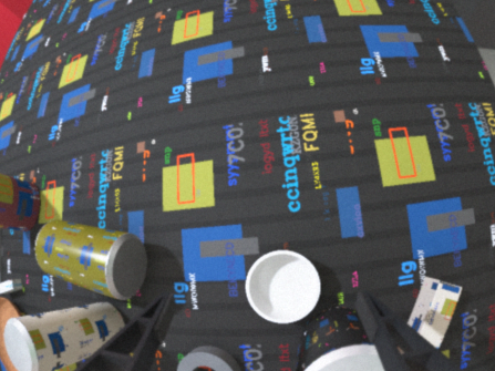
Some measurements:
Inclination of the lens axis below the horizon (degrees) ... 73 degrees
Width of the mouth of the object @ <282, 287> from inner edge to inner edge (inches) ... 2.3 in
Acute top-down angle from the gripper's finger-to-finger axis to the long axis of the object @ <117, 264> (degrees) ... 5 degrees
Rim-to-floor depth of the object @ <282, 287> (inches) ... 0.8 in
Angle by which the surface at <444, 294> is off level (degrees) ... 0 degrees
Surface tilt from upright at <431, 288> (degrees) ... 1 degree
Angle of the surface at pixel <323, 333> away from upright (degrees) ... 0 degrees
